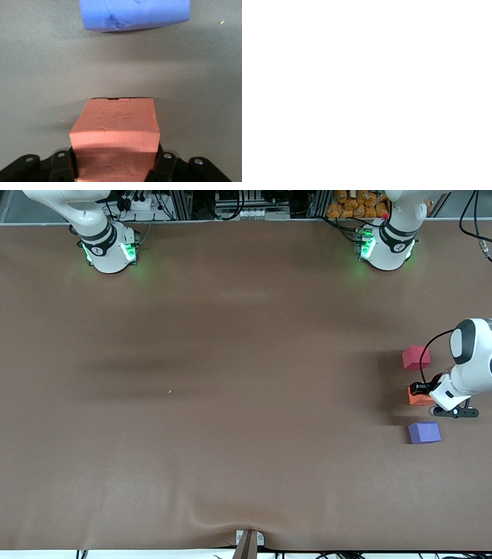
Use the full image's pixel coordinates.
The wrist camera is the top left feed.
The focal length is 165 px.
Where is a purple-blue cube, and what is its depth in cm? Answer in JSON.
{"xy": [133, 4], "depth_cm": 9.1}
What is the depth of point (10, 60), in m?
0.156
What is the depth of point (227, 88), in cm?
16.7
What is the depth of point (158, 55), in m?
0.157
